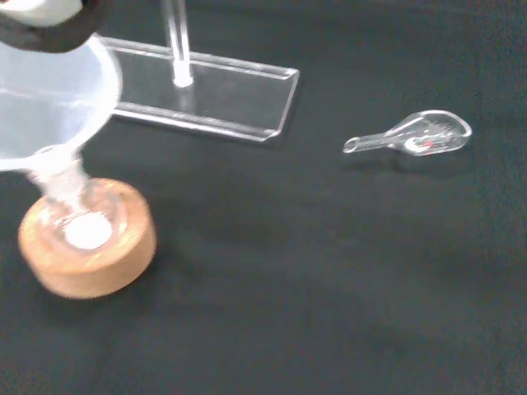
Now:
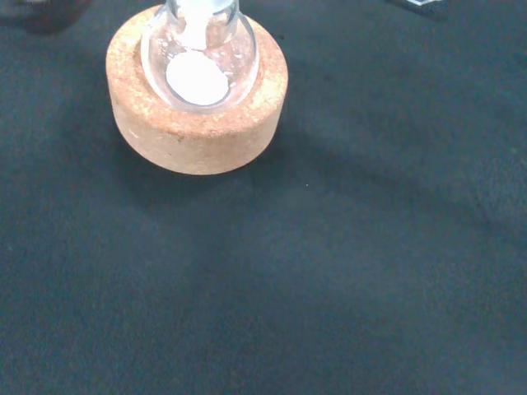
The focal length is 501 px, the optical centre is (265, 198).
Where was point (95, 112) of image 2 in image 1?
[23, 265]
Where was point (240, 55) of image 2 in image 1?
[109, 212]
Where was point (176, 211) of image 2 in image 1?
[79, 325]
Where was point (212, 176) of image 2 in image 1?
[106, 296]
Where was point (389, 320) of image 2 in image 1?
[234, 378]
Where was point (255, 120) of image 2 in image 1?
[123, 253]
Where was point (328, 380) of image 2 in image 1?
out of view
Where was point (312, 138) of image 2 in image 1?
[182, 254]
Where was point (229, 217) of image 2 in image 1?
[118, 323]
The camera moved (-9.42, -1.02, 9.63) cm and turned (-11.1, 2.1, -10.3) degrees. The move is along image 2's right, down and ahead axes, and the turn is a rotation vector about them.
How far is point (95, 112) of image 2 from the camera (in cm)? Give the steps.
Same point in image 1: (23, 265)
Lens distortion: small
Corrected for the turn = (23, 265) rotated by (11.1, -2.1, 10.3) degrees = (0, 121)
Shift in x = 0 − 95 = -95 px
Pixels from centre = 0 − 265 = -265 px
Depth = (focal length × move right − pixels from centre × move ahead) ÷ shift = (501 × (-9.42) − (-265) × 9.63) ÷ (-95) = (-4719.42 − (-2551.95)) ÷ (-95) = -2167.47 ÷ (-95) = 22.8 cm
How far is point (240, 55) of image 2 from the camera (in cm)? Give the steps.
Same point in image 1: (109, 212)
Lens distortion: small
Corrected for the turn = (109, 212) rotated by (11.1, -2.1, 10.3) degrees = (94, 83)
Shift in x = 94 − 240 = -146 px
Pixels from centre = 94 − 265 = -171 px
Depth = (focal length × move right − pixels from centre × move ahead) ÷ shift = (501 × (-9.42) − (-171) × 9.63) ÷ (-146) = (-4719.42 − (-1646.73)) ÷ (-146) = -3072.69 ÷ (-146) = 21.0 cm
